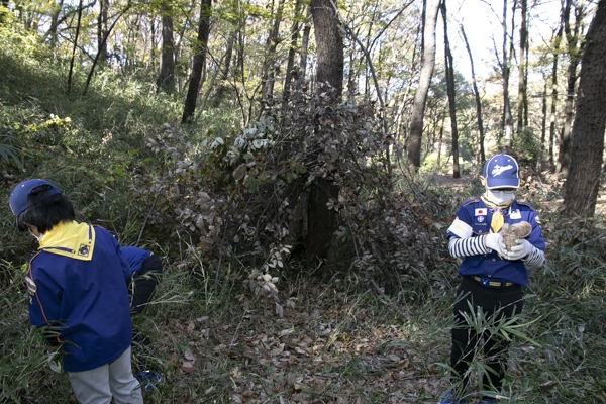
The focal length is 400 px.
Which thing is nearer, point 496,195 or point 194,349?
point 496,195

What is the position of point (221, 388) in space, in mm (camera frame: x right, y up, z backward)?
(-552, -1266, -2721)

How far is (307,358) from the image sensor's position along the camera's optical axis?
3236 millimetres

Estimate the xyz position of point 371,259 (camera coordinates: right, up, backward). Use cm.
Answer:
(69, -58, -406)

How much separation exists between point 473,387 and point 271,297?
6.49ft

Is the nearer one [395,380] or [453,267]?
[395,380]

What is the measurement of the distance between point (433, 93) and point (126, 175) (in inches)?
1233

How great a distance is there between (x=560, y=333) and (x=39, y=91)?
326 inches

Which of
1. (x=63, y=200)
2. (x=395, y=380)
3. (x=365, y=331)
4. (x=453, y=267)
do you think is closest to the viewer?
(x=63, y=200)

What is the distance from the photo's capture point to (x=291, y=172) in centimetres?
402

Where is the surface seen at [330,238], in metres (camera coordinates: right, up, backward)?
(0.33, -0.43, -4.70)

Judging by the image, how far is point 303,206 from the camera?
4.46 m

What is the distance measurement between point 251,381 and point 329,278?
1780mm

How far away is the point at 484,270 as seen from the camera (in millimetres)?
2521

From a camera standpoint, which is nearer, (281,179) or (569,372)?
(569,372)

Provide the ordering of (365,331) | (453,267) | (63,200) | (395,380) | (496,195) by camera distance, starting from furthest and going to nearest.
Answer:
1. (453,267)
2. (365,331)
3. (395,380)
4. (496,195)
5. (63,200)

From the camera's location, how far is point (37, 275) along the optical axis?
74.8 inches

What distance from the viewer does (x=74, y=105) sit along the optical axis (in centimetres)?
696

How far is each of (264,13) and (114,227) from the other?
202 inches

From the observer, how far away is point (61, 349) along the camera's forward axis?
2045mm

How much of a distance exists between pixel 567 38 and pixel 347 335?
15071 mm

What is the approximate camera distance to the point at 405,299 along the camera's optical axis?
13.5 ft

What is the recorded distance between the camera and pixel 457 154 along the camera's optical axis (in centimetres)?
1686
